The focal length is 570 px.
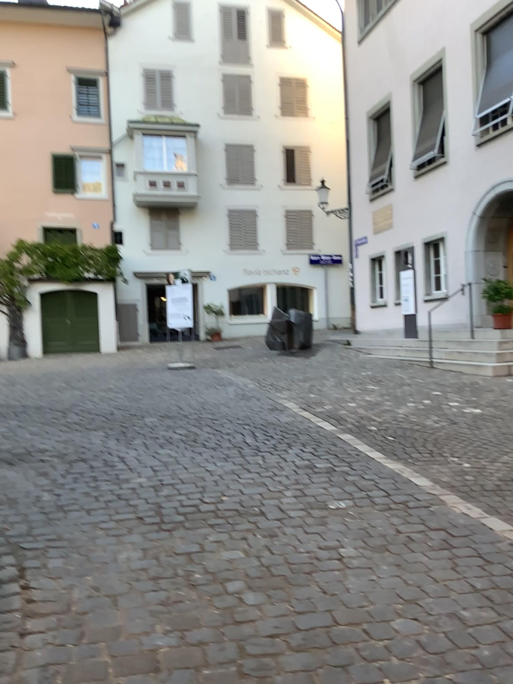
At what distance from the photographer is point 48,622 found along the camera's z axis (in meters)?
2.36

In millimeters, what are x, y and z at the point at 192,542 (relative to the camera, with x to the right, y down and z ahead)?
(-353, 1167, 3188)

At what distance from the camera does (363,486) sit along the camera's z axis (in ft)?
13.7

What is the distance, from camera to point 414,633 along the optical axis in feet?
7.56

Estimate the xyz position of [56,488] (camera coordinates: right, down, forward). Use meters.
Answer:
(-1.46, 1.14, 4.18)

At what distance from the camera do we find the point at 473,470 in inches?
179

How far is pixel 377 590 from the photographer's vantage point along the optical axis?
2643 mm

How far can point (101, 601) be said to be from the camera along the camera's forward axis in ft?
8.32

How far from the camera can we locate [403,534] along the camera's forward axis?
3.31 metres

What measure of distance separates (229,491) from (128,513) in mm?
760

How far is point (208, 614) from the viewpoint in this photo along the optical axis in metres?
2.43

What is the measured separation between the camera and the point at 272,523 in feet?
11.4

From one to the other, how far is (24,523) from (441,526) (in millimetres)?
2547

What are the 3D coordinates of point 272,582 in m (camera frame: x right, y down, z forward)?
(0.08, 1.19, 2.71)
